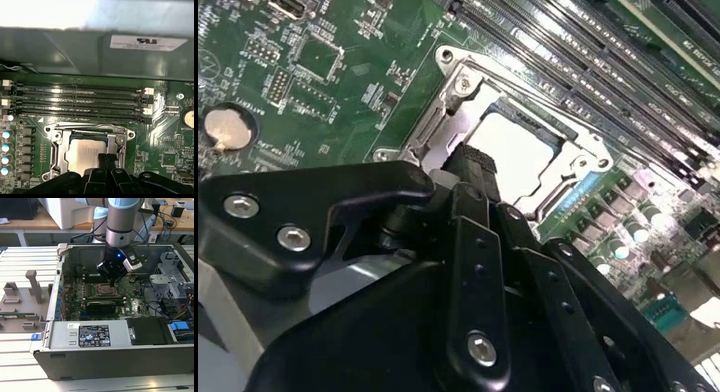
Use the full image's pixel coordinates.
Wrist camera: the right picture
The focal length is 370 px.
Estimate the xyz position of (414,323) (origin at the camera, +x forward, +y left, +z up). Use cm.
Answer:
(7.1, 0.9, -2.4)

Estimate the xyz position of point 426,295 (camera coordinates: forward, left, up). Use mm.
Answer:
(79, 7, -21)

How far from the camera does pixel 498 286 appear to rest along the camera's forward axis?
8.2cm

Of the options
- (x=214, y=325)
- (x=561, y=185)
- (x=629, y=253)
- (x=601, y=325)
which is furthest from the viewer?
(x=629, y=253)

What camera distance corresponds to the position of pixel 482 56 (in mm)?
157

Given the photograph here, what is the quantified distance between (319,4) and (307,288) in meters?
0.121

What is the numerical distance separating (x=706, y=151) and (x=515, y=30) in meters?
0.110

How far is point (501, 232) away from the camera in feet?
0.386

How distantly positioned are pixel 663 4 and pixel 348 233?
0.486ft

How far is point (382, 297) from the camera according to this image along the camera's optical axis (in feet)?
0.239

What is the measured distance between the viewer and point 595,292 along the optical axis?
107 millimetres

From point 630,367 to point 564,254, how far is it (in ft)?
0.120

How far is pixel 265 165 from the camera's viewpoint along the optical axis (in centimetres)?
17.8

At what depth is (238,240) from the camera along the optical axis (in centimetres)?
6.4

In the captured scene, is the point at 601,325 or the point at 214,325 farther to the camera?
the point at 601,325

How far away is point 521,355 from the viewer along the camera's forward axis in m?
0.075

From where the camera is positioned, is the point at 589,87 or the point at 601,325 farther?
the point at 589,87

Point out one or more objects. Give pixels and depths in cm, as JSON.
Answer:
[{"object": "cpu", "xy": [515, 147], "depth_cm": 17.4}, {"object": "motherboard", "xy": [335, 69], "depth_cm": 15.7}]
